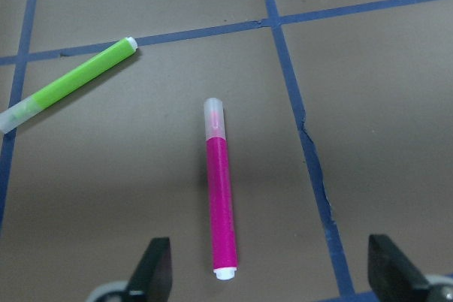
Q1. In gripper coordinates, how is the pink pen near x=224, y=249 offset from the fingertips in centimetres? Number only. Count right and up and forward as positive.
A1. -2.4, -3.3, 6.5

